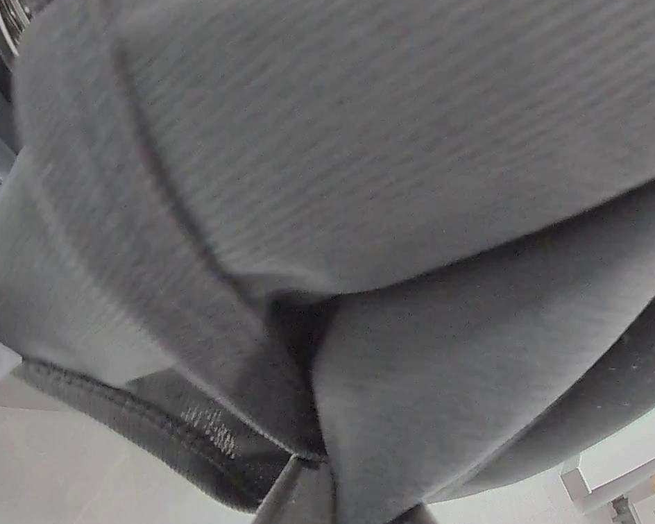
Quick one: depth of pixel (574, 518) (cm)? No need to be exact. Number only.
115
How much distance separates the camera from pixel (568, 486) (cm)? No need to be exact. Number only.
127
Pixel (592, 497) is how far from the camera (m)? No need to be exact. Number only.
1.20
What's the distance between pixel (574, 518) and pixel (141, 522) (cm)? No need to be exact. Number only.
170
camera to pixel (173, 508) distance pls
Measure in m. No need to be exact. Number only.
0.37
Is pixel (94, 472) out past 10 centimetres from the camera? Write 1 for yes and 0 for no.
1
